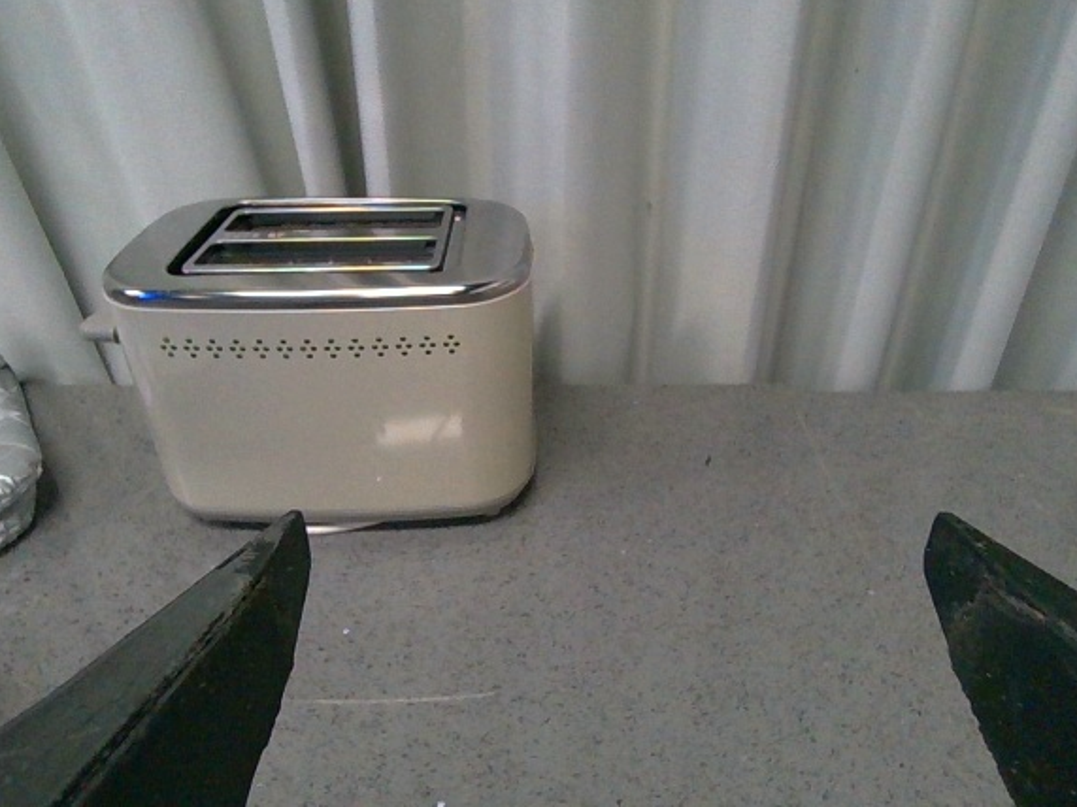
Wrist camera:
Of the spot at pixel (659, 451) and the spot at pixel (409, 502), the spot at pixel (409, 502) is higher.
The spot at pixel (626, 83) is 248 millimetres above the table.
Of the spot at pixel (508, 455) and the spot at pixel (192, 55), the spot at pixel (508, 455) is lower.
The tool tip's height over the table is 279 millimetres.
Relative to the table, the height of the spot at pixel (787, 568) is 0 millimetres.
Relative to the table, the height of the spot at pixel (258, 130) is 216 millimetres.
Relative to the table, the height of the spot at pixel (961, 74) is 259 millimetres.
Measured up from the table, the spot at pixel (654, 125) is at 212 millimetres.
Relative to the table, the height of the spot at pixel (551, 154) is 199 millimetres.
